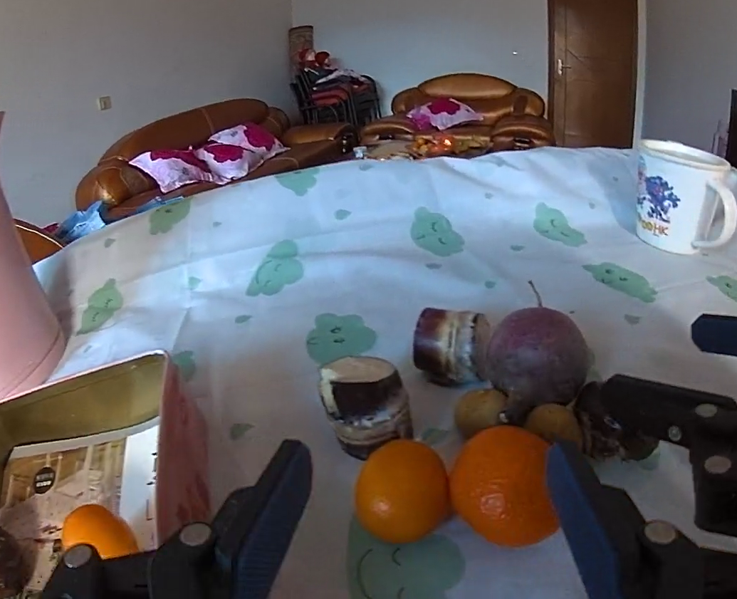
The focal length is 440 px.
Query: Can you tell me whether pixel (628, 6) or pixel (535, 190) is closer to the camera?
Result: pixel (535, 190)
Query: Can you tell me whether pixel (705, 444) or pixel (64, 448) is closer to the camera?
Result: pixel (705, 444)
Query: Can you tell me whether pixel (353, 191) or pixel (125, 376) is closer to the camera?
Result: pixel (125, 376)
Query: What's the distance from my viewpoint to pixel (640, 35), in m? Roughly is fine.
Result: 2.96 metres
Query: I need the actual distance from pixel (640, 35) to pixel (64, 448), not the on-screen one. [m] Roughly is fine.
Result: 4.65 metres
